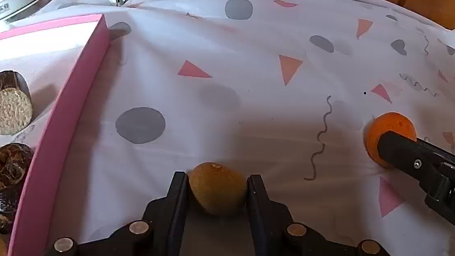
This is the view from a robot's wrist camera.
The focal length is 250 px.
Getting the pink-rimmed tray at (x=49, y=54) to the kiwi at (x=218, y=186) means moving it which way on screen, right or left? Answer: Right.
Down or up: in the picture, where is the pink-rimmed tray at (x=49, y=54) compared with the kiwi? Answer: Up.
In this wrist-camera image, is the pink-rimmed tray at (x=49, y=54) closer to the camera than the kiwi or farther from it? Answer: Farther.
